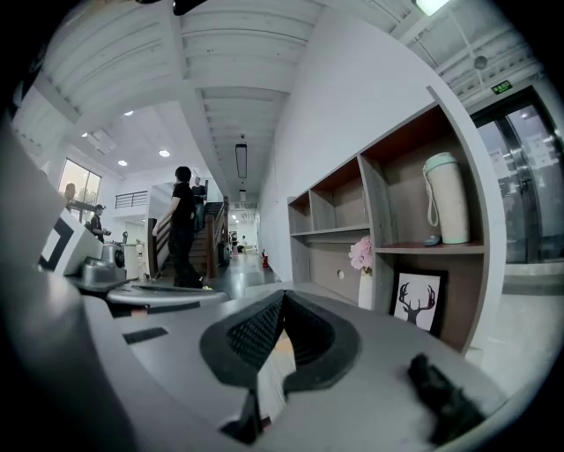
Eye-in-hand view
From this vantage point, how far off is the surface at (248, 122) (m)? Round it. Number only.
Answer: 1.78
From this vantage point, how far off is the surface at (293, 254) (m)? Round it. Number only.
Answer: 0.88
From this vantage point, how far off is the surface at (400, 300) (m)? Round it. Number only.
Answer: 0.30
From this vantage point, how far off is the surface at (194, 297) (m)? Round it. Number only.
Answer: 0.09
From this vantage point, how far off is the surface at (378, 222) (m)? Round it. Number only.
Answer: 0.32
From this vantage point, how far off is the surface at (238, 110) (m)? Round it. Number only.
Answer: 1.53
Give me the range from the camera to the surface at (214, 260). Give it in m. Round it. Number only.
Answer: 2.49
